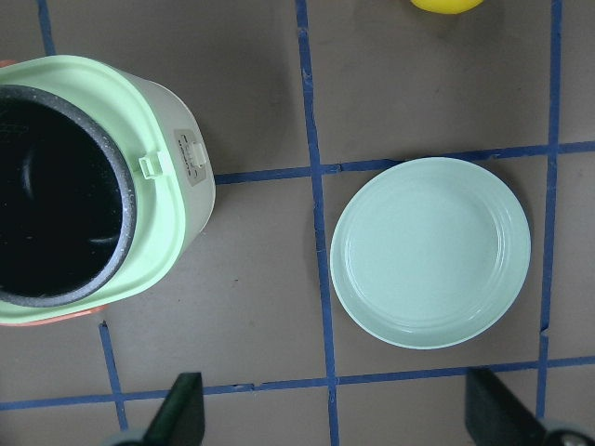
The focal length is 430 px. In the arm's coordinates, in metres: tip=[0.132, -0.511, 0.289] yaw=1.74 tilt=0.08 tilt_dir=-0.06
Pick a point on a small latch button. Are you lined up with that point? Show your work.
Small latch button: pixel (151, 163)
Going straight down, the gripper lands at: (316, 232)
Offset right in the picture ≈ -0.102 m
Offset up in the picture ≈ 0.077 m
Picture right, in the arm's axes = (cos(yaw), sin(yaw)) = (cos(1.74), sin(1.74)) = (-0.168, 0.986)
Picture up, in the arm's axes = (-sin(yaw), cos(yaw)) = (-0.986, -0.168)
Move = offset right × picture right + offset up × picture up = -0.102 × (-0.168, 0.986) + 0.077 × (-0.986, -0.168) = (-0.059, -0.114) m
Target = tip + move = (0.132, -0.511) + (-0.059, -0.114) = (0.073, -0.625) m
Length of the move = √((-0.059)² + (-0.114)²) = 0.128 m
Lined up (within 0.02 m)? 0.128 ≥ 0.02, so no
